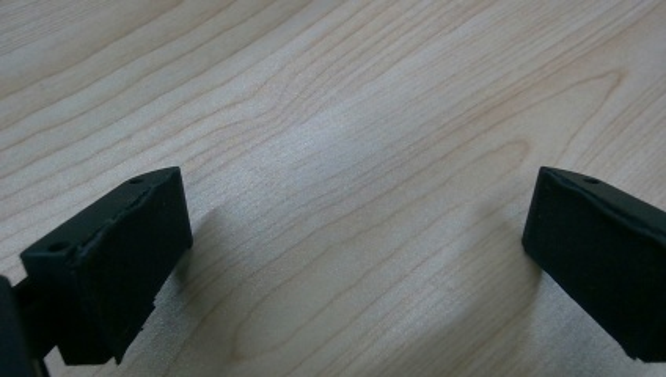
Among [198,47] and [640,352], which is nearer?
[640,352]

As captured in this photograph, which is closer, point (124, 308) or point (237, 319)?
point (124, 308)

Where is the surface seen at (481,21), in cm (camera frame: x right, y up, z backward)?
(5.7, 6.4, -13.0)

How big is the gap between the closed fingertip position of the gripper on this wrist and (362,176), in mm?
9

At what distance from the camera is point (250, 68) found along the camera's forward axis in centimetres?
11.9

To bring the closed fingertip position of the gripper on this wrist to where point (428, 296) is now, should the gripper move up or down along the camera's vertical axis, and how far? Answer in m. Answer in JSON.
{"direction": "down", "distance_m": 0.027}

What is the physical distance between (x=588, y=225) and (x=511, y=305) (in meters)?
0.033

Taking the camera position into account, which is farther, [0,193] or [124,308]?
[0,193]

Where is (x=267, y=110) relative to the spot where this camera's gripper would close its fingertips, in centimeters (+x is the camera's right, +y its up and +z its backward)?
(-3.1, 2.8, -0.1)

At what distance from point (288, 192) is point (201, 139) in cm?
3.3

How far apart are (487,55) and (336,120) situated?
62mm

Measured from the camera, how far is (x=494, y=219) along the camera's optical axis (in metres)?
0.100

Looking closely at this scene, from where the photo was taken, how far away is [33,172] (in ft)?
0.337

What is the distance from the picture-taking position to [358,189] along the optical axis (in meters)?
0.103

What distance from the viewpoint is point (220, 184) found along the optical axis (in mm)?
103

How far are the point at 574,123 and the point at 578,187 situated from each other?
0.181 feet

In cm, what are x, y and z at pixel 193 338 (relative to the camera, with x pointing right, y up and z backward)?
(-3.6, -3.8, -8.7)

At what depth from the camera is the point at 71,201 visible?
0.100 metres

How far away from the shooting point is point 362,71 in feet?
0.392

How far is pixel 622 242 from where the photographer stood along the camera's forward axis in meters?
0.062

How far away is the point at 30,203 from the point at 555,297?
151 mm

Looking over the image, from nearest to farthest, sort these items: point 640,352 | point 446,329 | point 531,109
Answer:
1. point 640,352
2. point 446,329
3. point 531,109

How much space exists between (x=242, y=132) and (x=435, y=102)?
6.5 cm

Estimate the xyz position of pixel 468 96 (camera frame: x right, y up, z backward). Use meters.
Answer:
(0.047, 0.032, -0.117)

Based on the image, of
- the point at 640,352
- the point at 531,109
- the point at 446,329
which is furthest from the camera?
the point at 531,109

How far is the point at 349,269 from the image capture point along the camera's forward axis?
94 millimetres

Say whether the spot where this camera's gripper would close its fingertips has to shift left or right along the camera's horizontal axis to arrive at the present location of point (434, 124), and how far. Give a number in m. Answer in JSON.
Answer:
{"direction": "right", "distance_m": 0.023}
